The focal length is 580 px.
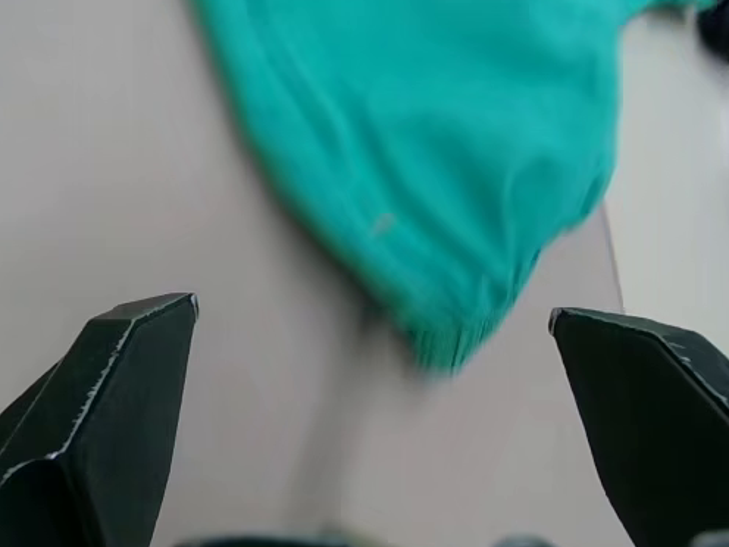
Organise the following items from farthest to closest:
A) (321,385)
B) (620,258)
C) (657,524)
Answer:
(620,258), (321,385), (657,524)

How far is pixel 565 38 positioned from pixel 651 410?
19.4 centimetres

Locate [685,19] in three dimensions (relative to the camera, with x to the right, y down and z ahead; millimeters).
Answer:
(237, -187, 444)

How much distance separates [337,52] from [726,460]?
0.167 meters

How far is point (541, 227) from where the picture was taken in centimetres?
21.5

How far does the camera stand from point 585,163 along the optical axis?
22.8cm

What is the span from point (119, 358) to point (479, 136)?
16.1 centimetres

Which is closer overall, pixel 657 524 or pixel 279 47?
pixel 657 524

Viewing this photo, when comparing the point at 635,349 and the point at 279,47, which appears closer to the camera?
the point at 635,349

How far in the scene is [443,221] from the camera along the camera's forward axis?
19.5 cm

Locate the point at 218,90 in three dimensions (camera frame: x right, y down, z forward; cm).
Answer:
(-4.3, -5.3, 16.9)

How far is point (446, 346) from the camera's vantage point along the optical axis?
200mm

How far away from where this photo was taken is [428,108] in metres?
0.200

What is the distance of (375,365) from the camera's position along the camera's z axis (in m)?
0.185

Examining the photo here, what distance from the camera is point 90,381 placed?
0.209 ft

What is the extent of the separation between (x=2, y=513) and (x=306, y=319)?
121 mm

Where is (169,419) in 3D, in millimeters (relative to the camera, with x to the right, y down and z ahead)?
(-29, 22, 85)

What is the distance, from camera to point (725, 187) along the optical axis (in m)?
0.430

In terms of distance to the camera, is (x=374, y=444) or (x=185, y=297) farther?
(x=374, y=444)

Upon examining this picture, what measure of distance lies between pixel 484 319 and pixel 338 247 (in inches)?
2.32

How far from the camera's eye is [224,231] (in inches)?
6.31

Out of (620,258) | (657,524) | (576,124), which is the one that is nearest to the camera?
(657,524)

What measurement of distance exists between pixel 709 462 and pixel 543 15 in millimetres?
204
